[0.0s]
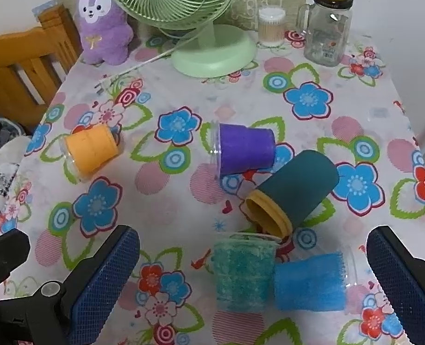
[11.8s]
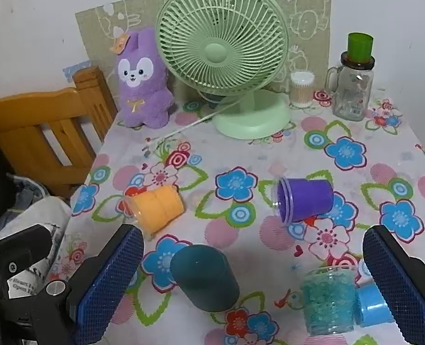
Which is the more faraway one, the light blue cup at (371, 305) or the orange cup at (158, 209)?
the orange cup
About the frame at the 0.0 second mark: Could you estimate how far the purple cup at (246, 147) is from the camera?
0.350 meters
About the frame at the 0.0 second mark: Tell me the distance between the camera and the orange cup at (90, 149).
0.395 meters
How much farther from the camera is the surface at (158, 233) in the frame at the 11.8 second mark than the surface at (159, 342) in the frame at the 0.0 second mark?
0.169 meters
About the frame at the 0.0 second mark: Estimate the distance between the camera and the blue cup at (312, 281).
0.250 meters
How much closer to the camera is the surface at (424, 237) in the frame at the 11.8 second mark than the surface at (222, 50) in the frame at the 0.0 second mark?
0.169 meters
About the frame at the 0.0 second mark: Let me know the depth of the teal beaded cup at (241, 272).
0.267 meters
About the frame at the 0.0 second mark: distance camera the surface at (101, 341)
0.298 meters
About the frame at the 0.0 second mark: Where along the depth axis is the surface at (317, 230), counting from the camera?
0.336 meters
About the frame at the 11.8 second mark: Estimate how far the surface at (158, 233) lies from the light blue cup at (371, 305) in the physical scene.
0.335 meters
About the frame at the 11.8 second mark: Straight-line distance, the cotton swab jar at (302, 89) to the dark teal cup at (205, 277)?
0.474 meters
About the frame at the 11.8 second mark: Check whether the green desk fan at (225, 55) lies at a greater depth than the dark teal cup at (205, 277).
yes
